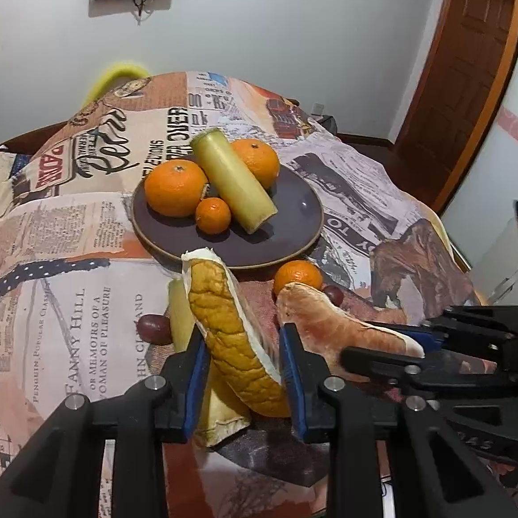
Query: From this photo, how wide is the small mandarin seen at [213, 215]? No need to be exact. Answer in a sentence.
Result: A grasp on the small mandarin seen at [213, 215] requires a jaw opening of about 3 cm.
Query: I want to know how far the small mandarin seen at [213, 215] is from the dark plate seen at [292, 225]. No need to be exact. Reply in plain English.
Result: Straight-line distance, the small mandarin seen at [213, 215] to the dark plate seen at [292, 225]: 8 cm.
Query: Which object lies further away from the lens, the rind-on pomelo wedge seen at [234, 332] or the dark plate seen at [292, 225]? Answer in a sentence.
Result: Of the rind-on pomelo wedge seen at [234, 332] and the dark plate seen at [292, 225], the more distant from the viewpoint is the dark plate.
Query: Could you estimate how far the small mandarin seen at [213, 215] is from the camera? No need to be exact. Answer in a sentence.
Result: The small mandarin seen at [213, 215] has a depth from the camera of 23 cm.
